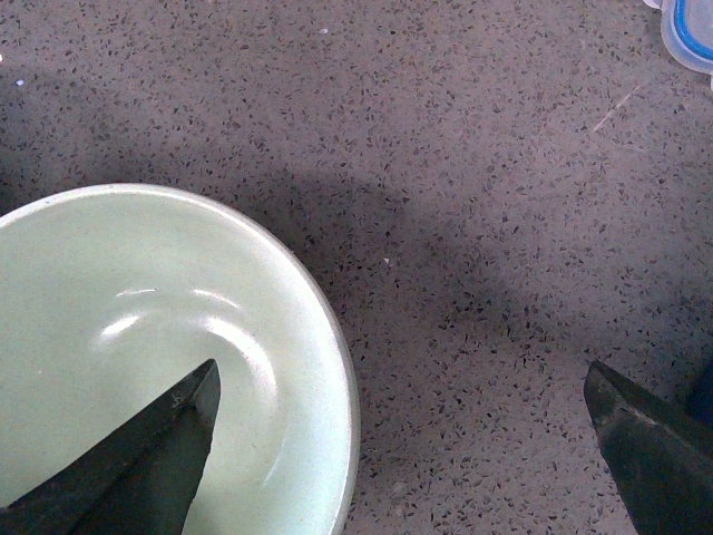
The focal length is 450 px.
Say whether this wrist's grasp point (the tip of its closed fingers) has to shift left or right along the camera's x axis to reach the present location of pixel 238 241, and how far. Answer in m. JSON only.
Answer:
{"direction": "left", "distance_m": 0.042}

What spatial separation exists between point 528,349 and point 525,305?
1.7 cm

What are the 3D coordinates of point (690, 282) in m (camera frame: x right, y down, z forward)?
(0.135, 0.004, 0.178)

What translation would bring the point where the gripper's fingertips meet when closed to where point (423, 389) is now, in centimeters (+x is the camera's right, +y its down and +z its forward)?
(1.8, 2.3, 7.3)

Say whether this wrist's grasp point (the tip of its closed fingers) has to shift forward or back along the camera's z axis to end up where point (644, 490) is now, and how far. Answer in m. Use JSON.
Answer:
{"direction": "back", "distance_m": 0.018}

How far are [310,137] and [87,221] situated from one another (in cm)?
9.6

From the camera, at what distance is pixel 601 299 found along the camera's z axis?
0.18 m

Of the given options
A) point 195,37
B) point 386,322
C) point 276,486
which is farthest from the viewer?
point 195,37

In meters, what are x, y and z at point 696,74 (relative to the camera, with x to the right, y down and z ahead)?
(0.148, -0.087, 0.192)

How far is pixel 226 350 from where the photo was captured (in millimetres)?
174

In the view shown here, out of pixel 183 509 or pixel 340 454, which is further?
pixel 340 454

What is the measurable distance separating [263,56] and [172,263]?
10.6 centimetres

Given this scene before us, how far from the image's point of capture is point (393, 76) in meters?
0.20

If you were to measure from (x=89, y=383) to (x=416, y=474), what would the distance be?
128mm

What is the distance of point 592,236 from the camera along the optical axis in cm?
18.2

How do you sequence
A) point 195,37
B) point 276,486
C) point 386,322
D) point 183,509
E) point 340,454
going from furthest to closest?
point 195,37
point 386,322
point 276,486
point 340,454
point 183,509

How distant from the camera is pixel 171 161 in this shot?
0.19m

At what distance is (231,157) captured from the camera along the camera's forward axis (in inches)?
7.51

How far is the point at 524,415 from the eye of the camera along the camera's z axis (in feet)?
0.56

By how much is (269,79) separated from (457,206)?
100mm

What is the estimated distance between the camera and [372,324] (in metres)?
0.18

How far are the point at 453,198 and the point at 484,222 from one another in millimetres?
16

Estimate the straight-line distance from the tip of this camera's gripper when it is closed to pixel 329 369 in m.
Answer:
0.03

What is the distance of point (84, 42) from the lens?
0.659ft

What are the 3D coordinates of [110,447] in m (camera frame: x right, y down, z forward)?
(-0.040, 0.028, 0.071)

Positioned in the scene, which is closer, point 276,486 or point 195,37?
point 276,486

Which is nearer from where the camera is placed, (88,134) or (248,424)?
(248,424)
